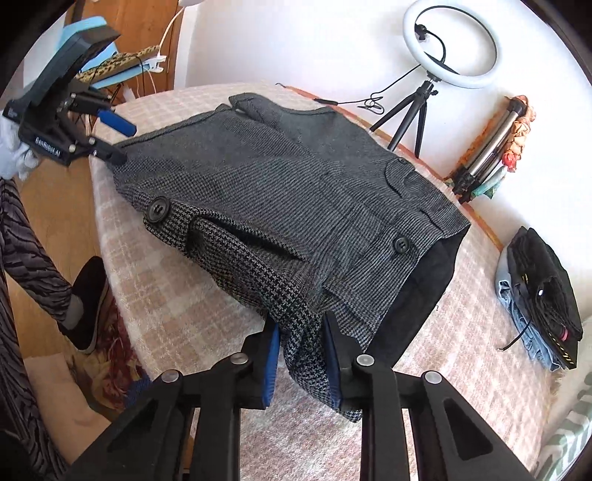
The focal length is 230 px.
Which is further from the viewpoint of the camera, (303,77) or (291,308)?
(303,77)

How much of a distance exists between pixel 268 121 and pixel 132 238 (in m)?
0.237

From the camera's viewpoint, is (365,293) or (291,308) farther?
(365,293)

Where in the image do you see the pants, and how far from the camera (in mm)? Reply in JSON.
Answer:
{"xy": [296, 192], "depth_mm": 219}

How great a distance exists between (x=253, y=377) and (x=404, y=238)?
19.4 centimetres

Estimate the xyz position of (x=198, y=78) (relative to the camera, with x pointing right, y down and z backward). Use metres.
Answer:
(-0.668, -1.186, -1.072)

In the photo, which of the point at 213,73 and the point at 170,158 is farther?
the point at 213,73

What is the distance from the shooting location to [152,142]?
22.0 centimetres

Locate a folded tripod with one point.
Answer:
[492, 148]

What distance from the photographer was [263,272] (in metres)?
0.110

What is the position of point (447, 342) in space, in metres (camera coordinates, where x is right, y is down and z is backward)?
(0.152, 0.089, -0.186)

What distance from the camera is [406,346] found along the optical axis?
167mm

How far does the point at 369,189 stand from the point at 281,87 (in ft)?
1.891

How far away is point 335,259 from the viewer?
7.55 inches

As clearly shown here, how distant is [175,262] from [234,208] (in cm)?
6.5

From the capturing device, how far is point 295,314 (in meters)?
0.101

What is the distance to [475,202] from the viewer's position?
435mm

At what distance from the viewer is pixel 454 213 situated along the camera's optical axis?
0.963 ft

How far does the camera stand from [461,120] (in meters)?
0.363
